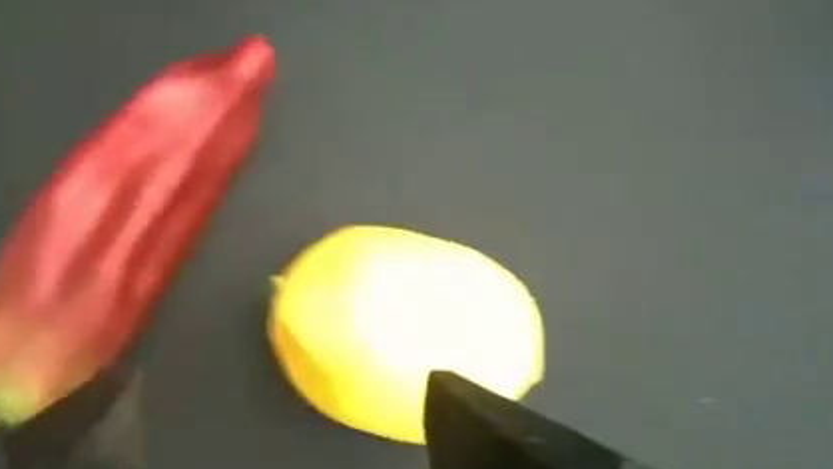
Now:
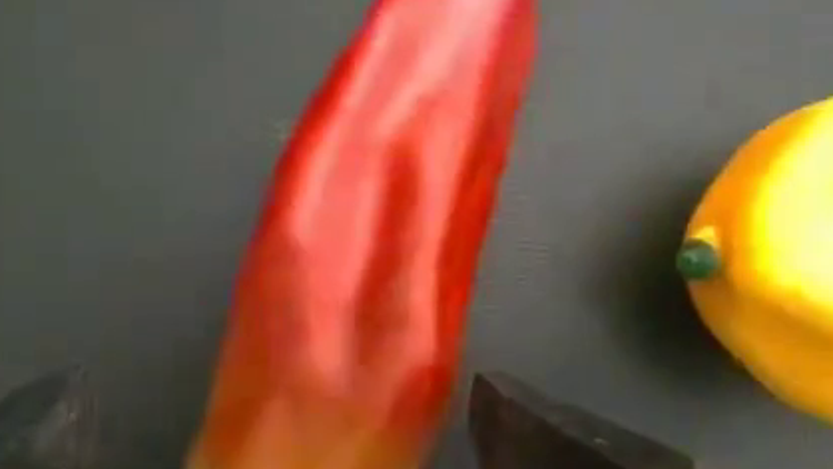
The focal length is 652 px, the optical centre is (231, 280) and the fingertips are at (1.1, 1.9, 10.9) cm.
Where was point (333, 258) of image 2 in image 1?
[71, 225]
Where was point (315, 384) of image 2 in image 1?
[36, 294]
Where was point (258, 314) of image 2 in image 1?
[18, 243]
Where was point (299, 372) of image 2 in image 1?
[29, 283]
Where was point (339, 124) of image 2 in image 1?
[99, 151]
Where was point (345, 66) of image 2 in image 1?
[112, 118]
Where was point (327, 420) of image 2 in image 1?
[36, 317]
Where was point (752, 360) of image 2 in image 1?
[284, 365]
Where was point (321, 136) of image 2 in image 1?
[86, 155]
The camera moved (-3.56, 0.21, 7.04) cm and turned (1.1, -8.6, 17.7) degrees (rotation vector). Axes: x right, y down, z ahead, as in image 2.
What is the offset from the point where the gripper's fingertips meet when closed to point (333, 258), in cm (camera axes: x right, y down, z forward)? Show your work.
Match in image 1: (71, 225)
Lens distortion: small
Corrected for the turn = (71, 225) rotated by (-1.1, 8.6, -17.7) degrees = (163, 274)
Shift in x = 163 - 333 = -170 px
Pixels from centre = 163 - 231 = -68 px
Depth = (focal length * move right - pixels from centre * move ahead) / shift = (652 * (-3.56) - (-68) * 7.04) / (-170) = (-2321.12 - (-478.72)) / (-170) = -1842.4 / (-170) = 10.8 cm
Right of the camera = (x - centre x) * depth / focal length = (333 - 231) * 10.8 / 652 = 1.7 cm
Down from the camera = (y - centre y) * depth / focal length = (258 - 280) * 10.8 / 652 = -0.4 cm
Offset = (right, down, depth) - fingertips = (1.7, -0.4, 10.8) - (1.1, 1.9, 10.9) = (0.6, -2.3, -0.1) cm
Would the fingertips close on that exact spot? no
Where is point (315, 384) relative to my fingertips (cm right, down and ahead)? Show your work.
Match in image 1: (36, 294)
Lens distortion: small
Corrected for the turn = (36, 294) rotated by (-1.1, 8.6, -17.7) degrees = (152, 348)
Shift in x = 152 - 315 = -163 px
Pixels from centre = 152 - 231 = -79 px
Depth = (focal length * move right - pixels from centre * move ahead) / shift = (652 * (-3.56) - (-79) * 7.04) / (-163) = (-2321.12 - (-556.16)) / (-163) = -1764.96 / (-163) = 10.8 cm
Right of the camera = (x - centre x) * depth / focal length = (315 - 231) * 10.8 / 652 = 1.4 cm
Down from the camera = (y - centre y) * depth / focal length = (384 - 280) * 10.8 / 652 = 1.7 cm
Offset = (right, down, depth) - fingertips = (1.4, 1.7, 10.8) - (1.1, 1.9, 10.9) = (0.3, -0.2, -0.1) cm
Would the fingertips close on that exact spot? yes
